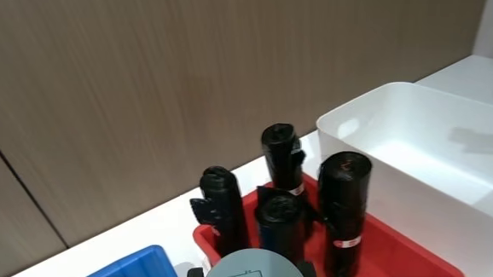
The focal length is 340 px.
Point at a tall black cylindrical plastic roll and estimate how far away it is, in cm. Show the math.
Pixel: (345, 172)
Edges: (322, 215), (364, 220)
Apparent size = √((364 − 322)² + (220 − 215)²) = 42 px
Actual size ≈ 4.2 cm
Depth = focal length × actual size / apparent size = 340 × 4.2 / 42 = 34.0 cm
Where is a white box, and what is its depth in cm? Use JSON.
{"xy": [436, 144], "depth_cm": 53.0}
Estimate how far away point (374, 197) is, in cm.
43.2
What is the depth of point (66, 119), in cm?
43.9
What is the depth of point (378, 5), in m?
0.61
